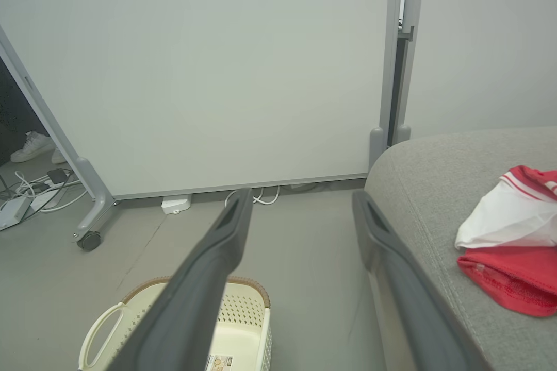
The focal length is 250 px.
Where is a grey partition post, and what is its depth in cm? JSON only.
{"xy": [87, 237], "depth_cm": 77.6}
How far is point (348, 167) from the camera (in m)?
0.834
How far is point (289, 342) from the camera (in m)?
0.523
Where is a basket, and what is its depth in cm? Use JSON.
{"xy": [241, 347], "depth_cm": 50.7}
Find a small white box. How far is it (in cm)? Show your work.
Position in the image: (176, 204)
Opposite edges: (161, 205), (190, 203)
Span in pixels = √((190 − 161)² + (205 − 203)²) = 29 px
Actual span ≈ 10.1 cm
Distance = focal length × actual span ÷ span in pixels = 250 × 10.1 ÷ 29 = 87.1 cm
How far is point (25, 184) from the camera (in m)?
1.130
